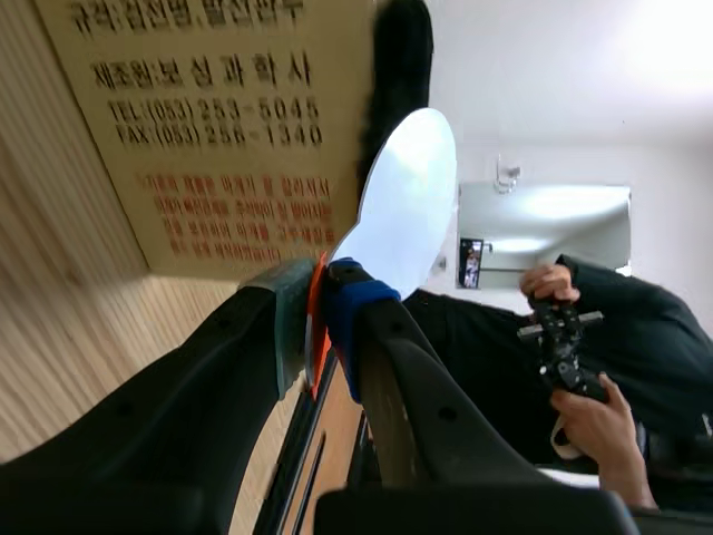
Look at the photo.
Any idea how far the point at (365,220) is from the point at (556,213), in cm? 269.5 cm
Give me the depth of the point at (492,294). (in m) 2.732 m
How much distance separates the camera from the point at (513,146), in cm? 248.3 cm
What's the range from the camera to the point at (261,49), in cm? 11.9 cm
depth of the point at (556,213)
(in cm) 256.8 cm
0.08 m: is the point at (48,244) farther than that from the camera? yes
